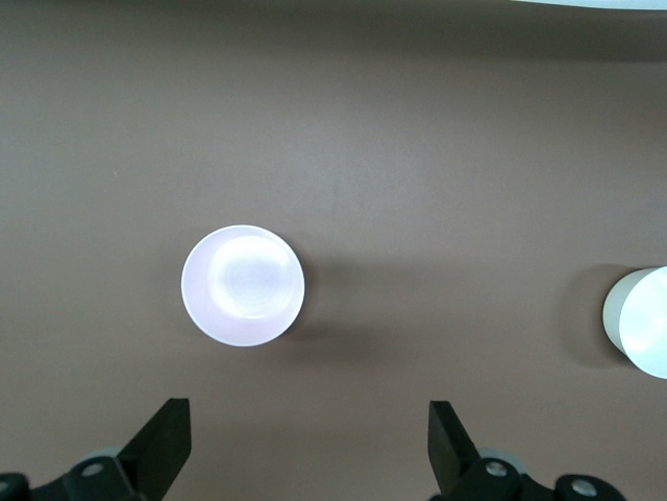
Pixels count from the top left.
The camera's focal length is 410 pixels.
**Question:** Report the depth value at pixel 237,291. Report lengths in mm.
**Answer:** 439 millimetres.

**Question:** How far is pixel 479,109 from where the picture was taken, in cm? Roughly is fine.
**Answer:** 43 centimetres.

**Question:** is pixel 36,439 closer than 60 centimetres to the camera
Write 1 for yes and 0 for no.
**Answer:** 1

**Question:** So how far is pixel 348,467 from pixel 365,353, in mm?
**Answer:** 134 millimetres.

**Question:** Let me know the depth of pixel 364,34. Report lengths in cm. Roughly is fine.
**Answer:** 42 centimetres.

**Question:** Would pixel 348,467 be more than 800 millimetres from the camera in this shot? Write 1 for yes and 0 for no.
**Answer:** 0

